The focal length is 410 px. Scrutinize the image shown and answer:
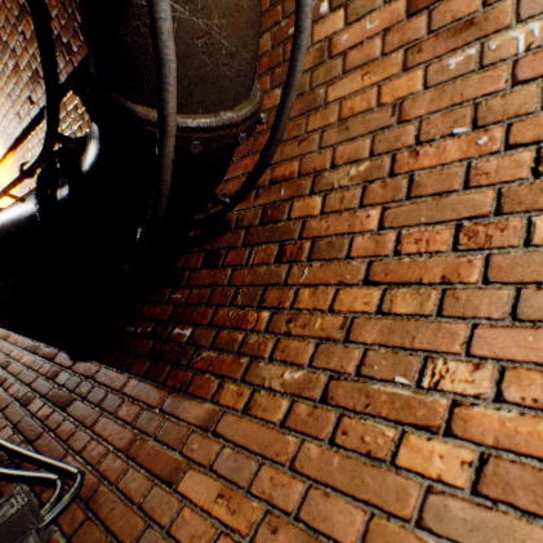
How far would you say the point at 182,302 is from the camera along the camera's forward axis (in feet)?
6.02

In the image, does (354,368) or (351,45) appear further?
(351,45)

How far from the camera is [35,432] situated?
1.74m

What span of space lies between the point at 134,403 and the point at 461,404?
1153 mm

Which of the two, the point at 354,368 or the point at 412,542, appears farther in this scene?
the point at 354,368

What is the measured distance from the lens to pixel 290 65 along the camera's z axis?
4.07ft

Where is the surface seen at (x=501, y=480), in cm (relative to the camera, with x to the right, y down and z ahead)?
(40, 37, 78)

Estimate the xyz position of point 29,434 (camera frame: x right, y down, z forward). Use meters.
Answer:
(-1.13, 0.76, 1.76)

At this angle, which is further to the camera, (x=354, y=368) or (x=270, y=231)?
(x=270, y=231)

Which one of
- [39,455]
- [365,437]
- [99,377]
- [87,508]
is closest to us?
[365,437]

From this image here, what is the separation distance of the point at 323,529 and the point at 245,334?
696mm

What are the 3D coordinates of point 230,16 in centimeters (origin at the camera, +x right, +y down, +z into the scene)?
(-10, -60, 99)

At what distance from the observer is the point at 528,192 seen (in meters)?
1.08

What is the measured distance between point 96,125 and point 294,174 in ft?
2.59

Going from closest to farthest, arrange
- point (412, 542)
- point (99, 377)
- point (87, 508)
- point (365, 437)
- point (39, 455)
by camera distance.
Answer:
1. point (412, 542)
2. point (365, 437)
3. point (87, 508)
4. point (39, 455)
5. point (99, 377)

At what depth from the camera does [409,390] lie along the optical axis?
0.98 metres

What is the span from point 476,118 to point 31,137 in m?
4.68

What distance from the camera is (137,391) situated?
5.23 ft

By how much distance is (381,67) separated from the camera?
1.52 m

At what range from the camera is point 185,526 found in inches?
39.5

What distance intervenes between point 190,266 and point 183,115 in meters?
0.98

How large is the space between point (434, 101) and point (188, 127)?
2.52 ft

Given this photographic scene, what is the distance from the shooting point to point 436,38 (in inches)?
54.9
